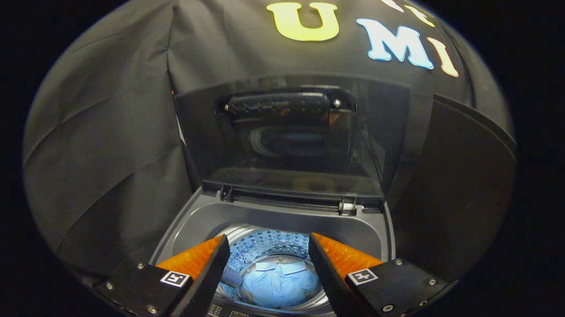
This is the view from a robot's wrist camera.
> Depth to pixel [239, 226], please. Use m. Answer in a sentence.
Relative to the camera, pixel [239, 226] sits at a depth of 0.326 m.
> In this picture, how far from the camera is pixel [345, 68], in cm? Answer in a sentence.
Along the camera's viewing axis, pixel [345, 68] is 59.8 cm out.
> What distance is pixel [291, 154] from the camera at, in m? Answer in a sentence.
The range from the camera to pixel [291, 154] is 0.262 m.
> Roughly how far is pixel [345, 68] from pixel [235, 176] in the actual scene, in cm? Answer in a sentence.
distance from pixel [345, 68] to pixel [235, 176] is roughly 67.3 cm
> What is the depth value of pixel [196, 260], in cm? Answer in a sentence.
Relative to the camera, pixel [196, 260] sits at a depth of 8.5 cm.
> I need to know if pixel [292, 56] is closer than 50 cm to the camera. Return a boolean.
false
